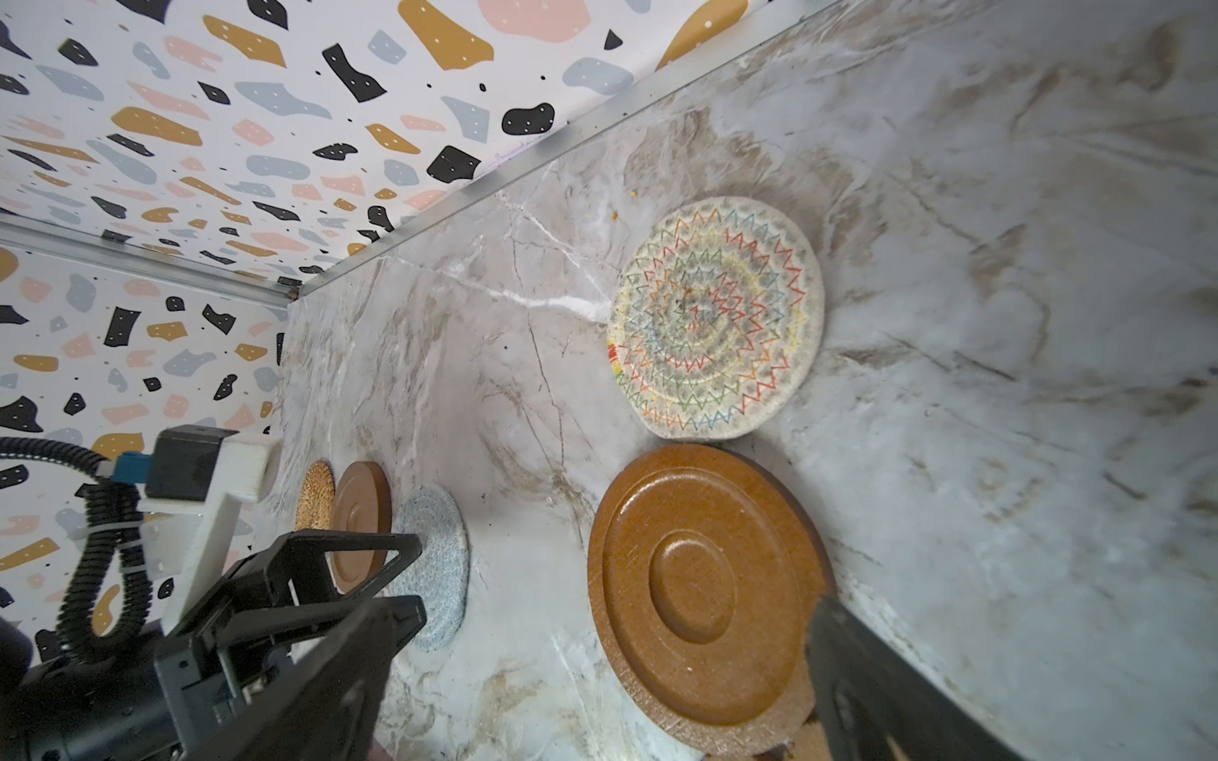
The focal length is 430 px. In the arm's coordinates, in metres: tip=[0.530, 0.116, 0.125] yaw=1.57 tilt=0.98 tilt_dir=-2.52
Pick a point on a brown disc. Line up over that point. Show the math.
Brown disc: pixel (705, 593)
Going straight down, the gripper lands at: (756, 571)
Gap right in the image ≈ -0.025 m
Gap up in the image ≈ -0.011 m
Image right, in the arm's axes = (cos(yaw), sin(yaw)) = (cos(1.57), sin(1.57)) = (0.001, 1.000)
Image up, in the arm's axes = (-sin(yaw), cos(yaw)) = (-1.000, 0.001)
Move = gap right * image right + gap up * image up = -0.025 * (0.001, 1.000) + (-0.011) * (-1.000, 0.001) = (0.011, -0.025) m
Target = tip + move = (0.530, 0.116) + (0.011, -0.025) = (0.541, 0.091) m
Distance to move = sqrt(0.011^2 + (-0.025)^2) = 0.027 m
Lined up before moving (within 0.02 m)? 0.027 >= 0.02, so no
